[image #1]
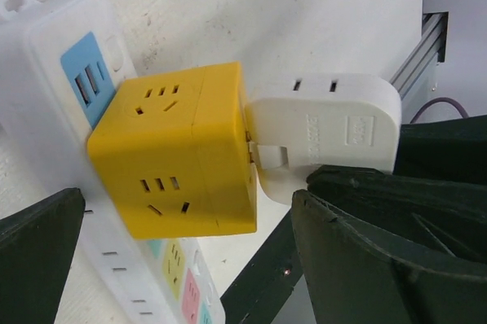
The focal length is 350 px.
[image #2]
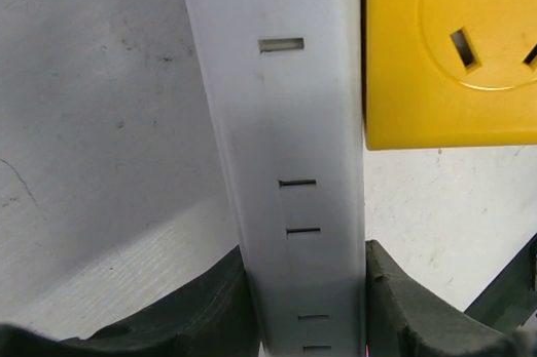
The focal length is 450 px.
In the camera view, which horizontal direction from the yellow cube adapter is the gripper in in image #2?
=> left
